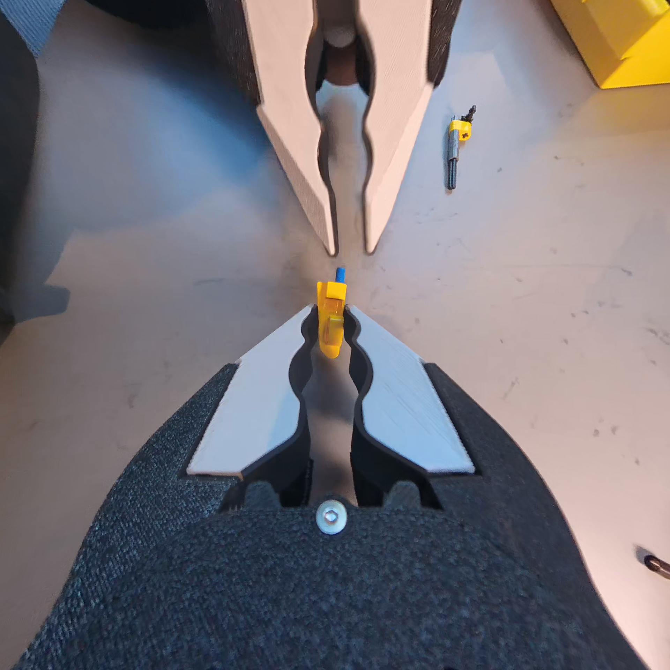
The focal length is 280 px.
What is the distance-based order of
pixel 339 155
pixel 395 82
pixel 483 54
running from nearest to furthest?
1. pixel 395 82
2. pixel 339 155
3. pixel 483 54

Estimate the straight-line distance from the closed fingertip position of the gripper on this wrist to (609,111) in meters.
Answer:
0.292

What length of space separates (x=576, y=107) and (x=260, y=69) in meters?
0.269

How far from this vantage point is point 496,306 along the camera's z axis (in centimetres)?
17.6

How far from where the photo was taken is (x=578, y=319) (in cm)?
18.0

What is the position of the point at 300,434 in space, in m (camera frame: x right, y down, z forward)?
(-0.009, 0.025, 0.071)

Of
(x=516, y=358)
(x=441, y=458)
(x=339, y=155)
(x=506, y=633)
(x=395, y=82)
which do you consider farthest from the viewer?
(x=339, y=155)

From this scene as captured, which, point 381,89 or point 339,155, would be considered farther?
point 339,155

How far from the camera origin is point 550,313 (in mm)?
178

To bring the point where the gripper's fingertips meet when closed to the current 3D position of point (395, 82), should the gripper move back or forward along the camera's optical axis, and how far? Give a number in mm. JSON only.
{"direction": "back", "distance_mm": 51}

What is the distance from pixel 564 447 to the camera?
158 millimetres

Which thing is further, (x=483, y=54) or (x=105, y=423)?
(x=483, y=54)

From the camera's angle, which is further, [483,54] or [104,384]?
[483,54]

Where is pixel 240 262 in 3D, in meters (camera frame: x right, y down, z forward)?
(-0.055, -0.042, 0.164)

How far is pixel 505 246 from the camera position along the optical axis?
7.38 inches

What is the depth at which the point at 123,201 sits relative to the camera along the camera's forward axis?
0.165m

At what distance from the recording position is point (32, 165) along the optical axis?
0.163m

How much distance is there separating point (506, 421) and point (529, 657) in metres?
0.140

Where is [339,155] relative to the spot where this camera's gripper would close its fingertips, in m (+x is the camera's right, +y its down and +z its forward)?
(0.003, -0.107, 0.038)

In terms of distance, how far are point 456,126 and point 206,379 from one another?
234 millimetres

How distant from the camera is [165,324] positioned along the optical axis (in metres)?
0.151

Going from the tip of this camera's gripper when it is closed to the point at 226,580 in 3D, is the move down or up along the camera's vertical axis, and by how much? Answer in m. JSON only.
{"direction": "down", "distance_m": 0.053}

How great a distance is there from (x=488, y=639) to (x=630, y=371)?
21.2 cm

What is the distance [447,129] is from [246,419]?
0.797 feet

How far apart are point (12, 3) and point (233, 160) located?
7.56 inches

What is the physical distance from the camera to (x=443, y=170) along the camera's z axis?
19.7 cm

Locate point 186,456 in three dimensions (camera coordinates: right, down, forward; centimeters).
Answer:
(-3.5, 2.8, 6.6)
